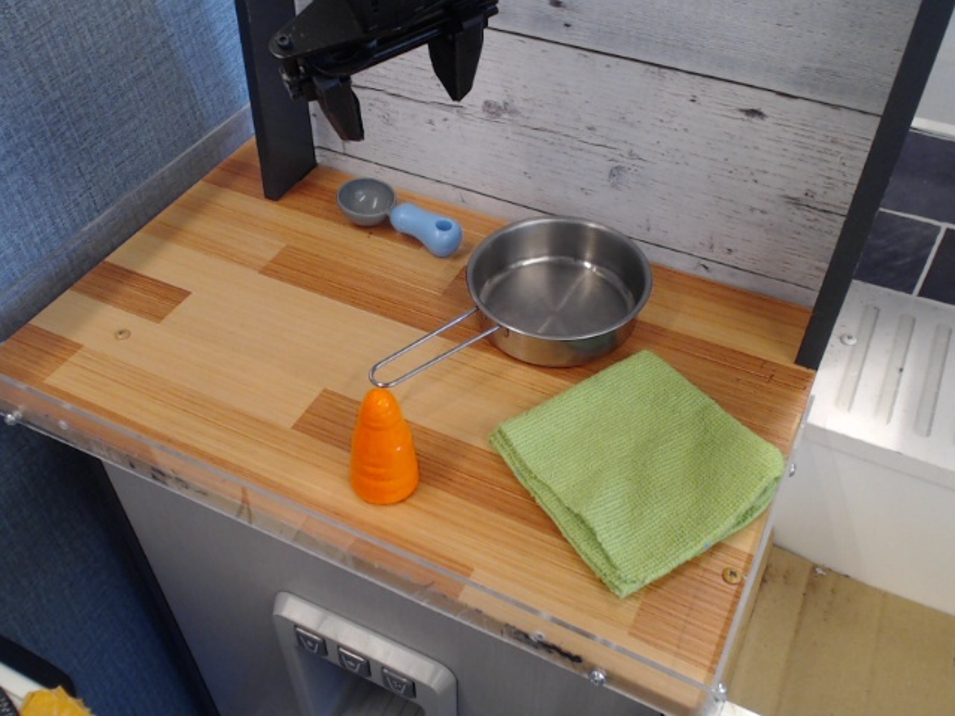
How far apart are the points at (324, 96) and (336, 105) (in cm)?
1.0
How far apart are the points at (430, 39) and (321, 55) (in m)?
0.051
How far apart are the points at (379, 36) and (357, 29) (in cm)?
1.0
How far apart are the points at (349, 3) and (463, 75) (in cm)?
7.0
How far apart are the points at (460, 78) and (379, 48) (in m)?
0.047
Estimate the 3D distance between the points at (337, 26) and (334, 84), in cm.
2.3
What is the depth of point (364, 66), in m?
0.398
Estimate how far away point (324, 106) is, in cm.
39.6
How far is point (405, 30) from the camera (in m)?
0.377
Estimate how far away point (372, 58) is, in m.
0.396
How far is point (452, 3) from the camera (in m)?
0.393
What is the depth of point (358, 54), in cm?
39.2
